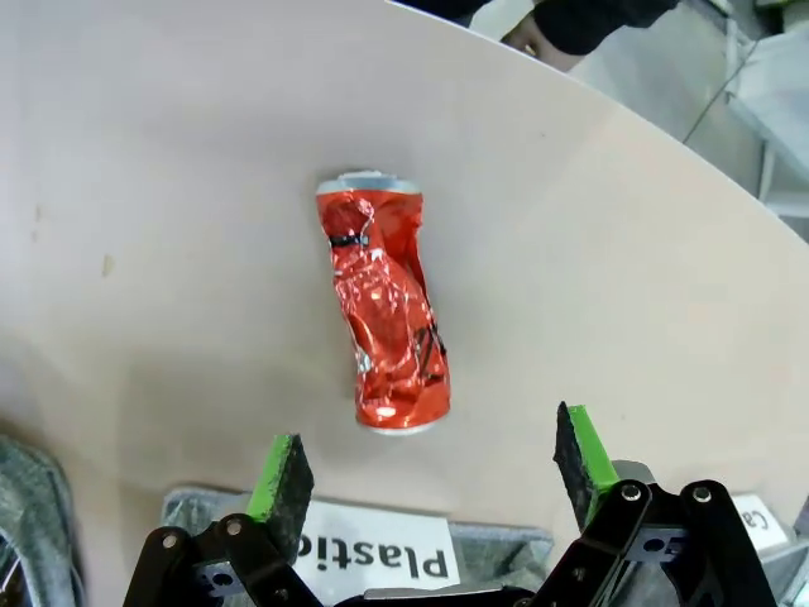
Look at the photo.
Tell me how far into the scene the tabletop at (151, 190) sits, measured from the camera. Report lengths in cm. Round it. 22
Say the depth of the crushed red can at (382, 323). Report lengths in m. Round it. 0.22
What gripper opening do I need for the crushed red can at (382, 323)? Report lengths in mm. 42
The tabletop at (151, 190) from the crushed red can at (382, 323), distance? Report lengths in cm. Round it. 14
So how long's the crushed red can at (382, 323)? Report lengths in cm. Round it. 12
